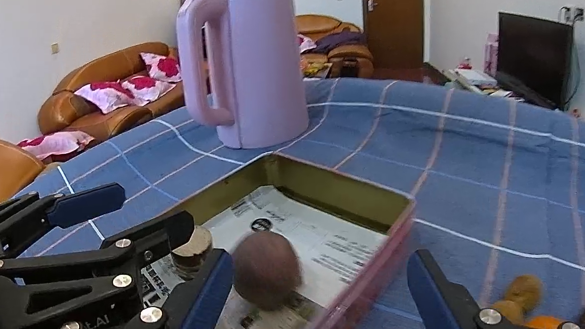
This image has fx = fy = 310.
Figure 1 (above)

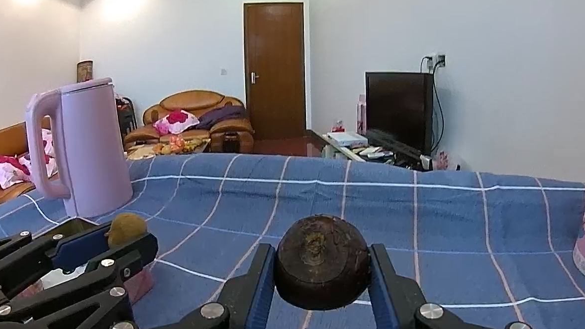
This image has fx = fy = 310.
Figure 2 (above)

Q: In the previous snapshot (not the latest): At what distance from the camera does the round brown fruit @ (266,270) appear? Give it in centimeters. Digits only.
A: 17.1
